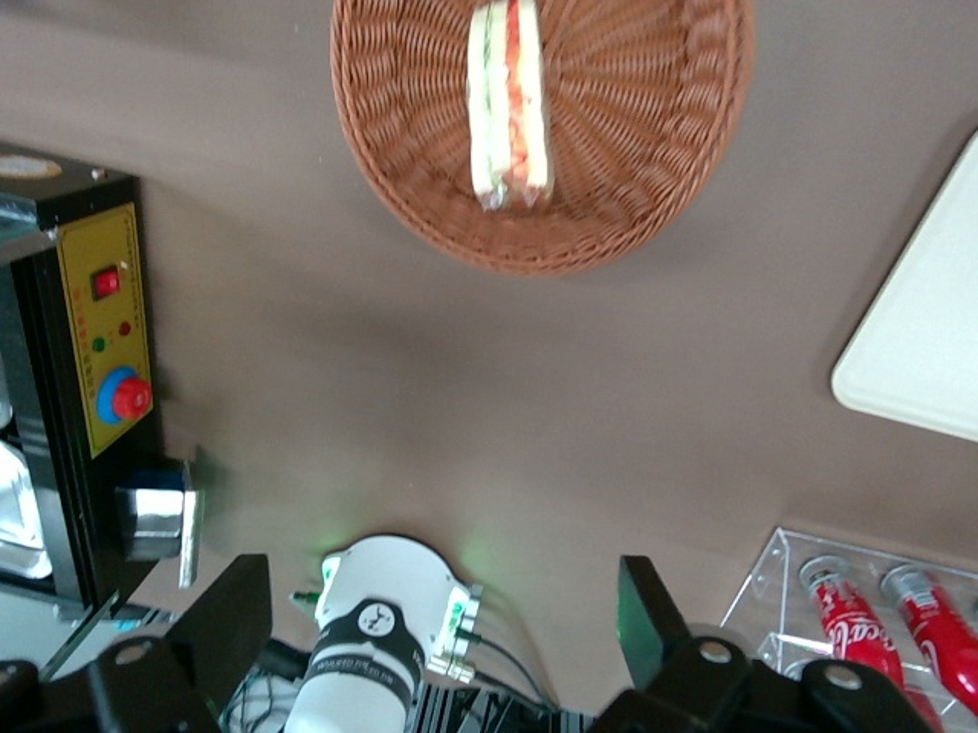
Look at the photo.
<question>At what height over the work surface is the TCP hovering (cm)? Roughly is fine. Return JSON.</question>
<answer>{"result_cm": 40}</answer>
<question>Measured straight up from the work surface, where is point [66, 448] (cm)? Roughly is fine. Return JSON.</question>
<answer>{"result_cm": 13}</answer>
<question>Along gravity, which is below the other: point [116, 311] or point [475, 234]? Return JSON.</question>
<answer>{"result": "point [475, 234]"}</answer>
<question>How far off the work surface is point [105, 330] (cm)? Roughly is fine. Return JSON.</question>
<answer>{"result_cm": 7}</answer>
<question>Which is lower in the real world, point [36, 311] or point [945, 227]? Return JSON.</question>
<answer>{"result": "point [945, 227]"}</answer>
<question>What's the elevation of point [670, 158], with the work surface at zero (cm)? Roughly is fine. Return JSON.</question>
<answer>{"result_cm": 3}</answer>
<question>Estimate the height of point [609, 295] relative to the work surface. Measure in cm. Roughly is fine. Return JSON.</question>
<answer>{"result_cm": 0}</answer>
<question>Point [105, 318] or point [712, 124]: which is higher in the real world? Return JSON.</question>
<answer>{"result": "point [105, 318]"}</answer>
